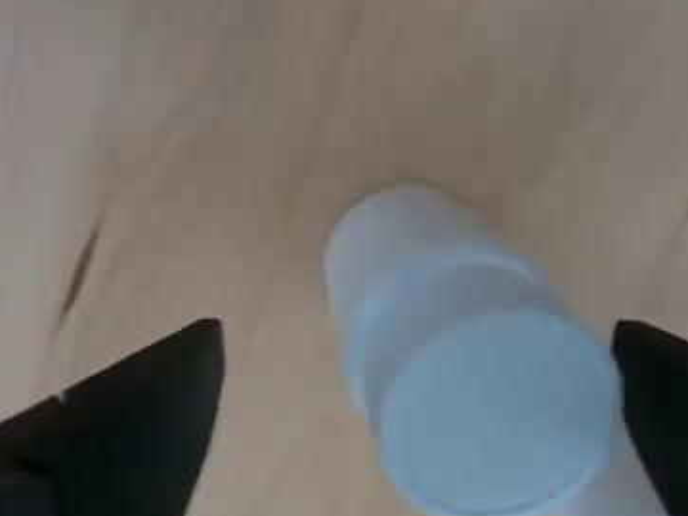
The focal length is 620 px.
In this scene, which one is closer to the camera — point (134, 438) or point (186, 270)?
point (134, 438)

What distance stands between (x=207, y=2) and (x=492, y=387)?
0.326ft

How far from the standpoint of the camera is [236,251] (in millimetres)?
150

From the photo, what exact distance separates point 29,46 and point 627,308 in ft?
0.524

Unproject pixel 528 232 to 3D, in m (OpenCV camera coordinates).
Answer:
(0.047, -0.007, 0.156)

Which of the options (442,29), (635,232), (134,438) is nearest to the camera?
(134,438)

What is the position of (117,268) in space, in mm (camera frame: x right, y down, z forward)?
(-54, 2, 148)

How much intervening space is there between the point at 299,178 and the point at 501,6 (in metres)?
0.061

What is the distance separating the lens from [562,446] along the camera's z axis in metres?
0.092

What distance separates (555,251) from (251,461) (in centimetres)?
9.8

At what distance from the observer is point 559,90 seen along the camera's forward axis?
5.74 inches

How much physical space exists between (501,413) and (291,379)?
8.3cm

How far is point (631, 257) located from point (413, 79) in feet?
0.245

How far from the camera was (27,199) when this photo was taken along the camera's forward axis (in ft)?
0.462

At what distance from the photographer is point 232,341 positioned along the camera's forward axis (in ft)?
0.517

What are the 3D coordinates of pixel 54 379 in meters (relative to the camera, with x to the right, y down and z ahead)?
(-0.073, 0.031, 0.156)

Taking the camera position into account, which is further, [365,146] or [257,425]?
[257,425]

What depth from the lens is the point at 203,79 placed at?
13.7cm

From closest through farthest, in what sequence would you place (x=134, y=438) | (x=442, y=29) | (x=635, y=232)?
(x=134, y=438), (x=442, y=29), (x=635, y=232)

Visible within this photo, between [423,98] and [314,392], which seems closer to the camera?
[423,98]

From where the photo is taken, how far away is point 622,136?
151 millimetres

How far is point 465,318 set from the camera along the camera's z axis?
0.085 metres

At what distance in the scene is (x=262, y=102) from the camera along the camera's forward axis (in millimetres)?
140
